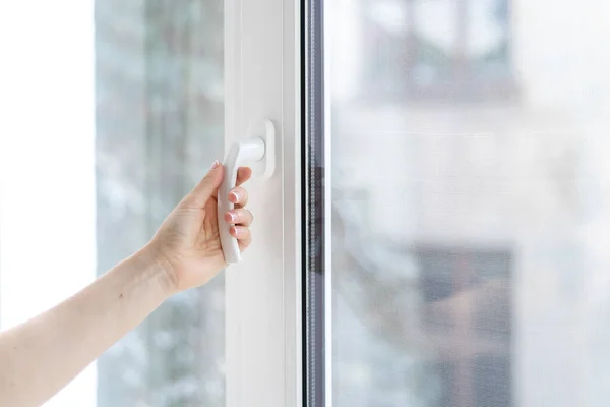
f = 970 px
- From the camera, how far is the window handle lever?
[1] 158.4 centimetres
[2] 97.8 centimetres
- [2]
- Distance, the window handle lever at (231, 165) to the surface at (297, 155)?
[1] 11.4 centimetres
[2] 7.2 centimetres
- [2]
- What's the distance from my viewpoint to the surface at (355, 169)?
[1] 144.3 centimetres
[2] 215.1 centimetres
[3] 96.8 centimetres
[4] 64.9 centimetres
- [3]
